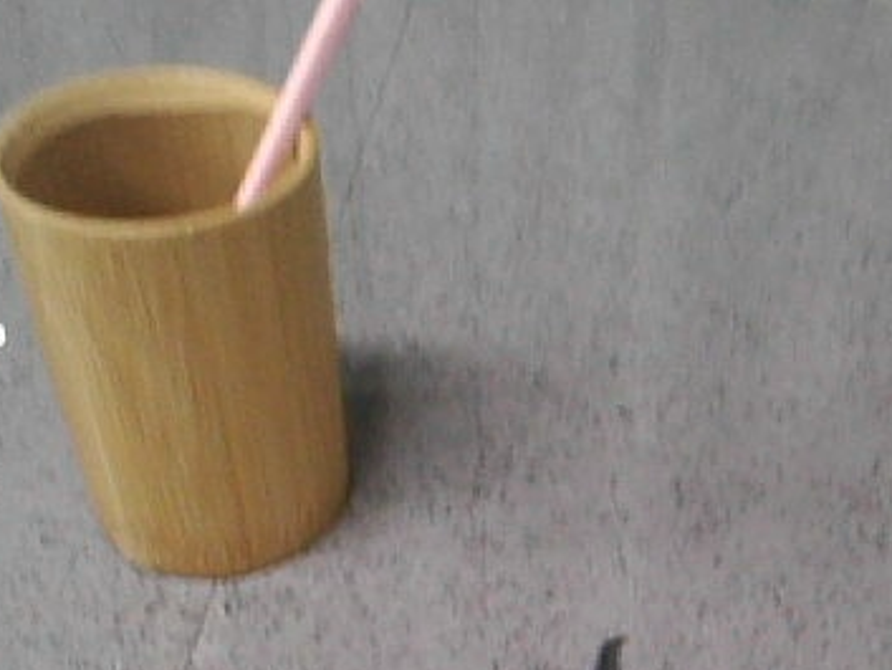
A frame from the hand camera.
the bamboo cylinder real width	8 cm
length (the bamboo cylinder)	15 cm
the bamboo cylinder depth value	31 cm
